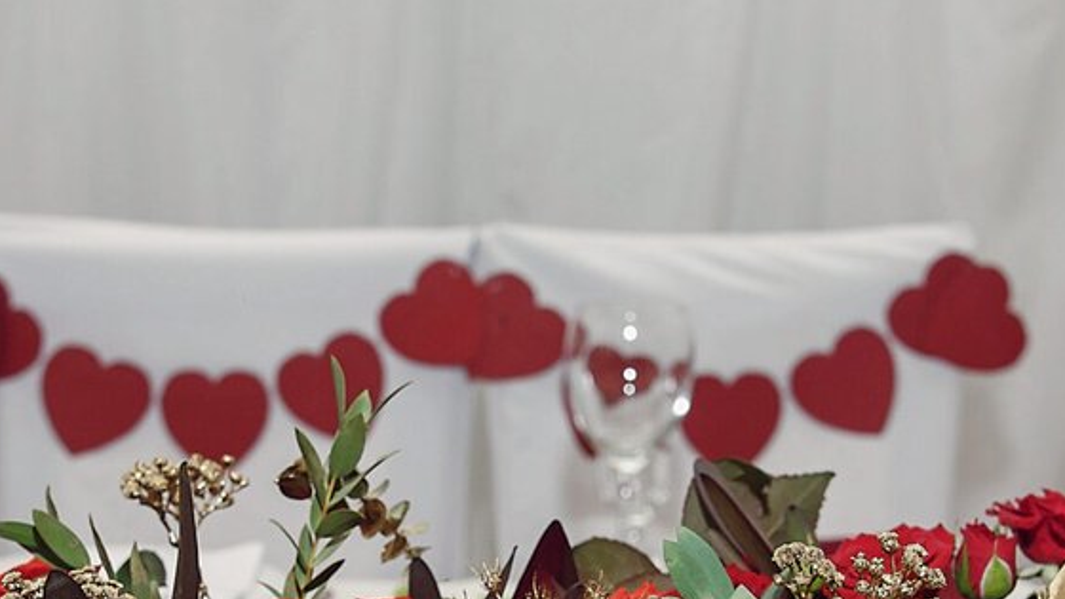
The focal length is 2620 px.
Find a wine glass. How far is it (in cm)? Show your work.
Position in the image: (628, 394)
Endpoints: (628, 303), (628, 542)
Apparent size = 542 - 303 = 239 px
Physical size ≈ 14.5 cm
Depth = focal length × physical size / apparent size = 2620 × 14.5 / 239 = 159.0 cm
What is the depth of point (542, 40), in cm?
265.1
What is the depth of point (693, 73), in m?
2.646
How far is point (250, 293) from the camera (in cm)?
202.6
